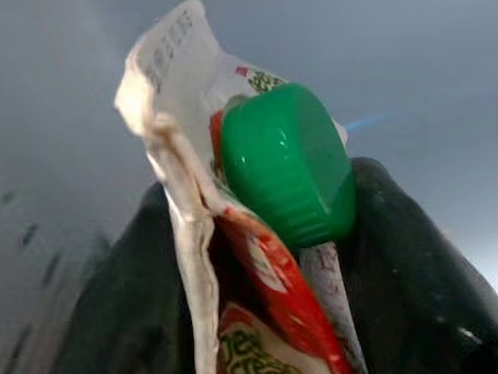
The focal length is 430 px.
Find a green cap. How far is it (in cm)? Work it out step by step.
Position in the image: (287, 169)
Endpoints: (258, 96), (317, 243)
Size in pixels = √((317 - 258)² + (243 - 96)²) = 158 px
Real size ≈ 2.7 cm
Distance from the camera = focal length · real size / size in pixels = 430 · 2.7 / 158 = 7.3 cm
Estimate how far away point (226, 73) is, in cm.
9.4
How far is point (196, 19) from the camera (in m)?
0.088
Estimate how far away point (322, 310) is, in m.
0.068
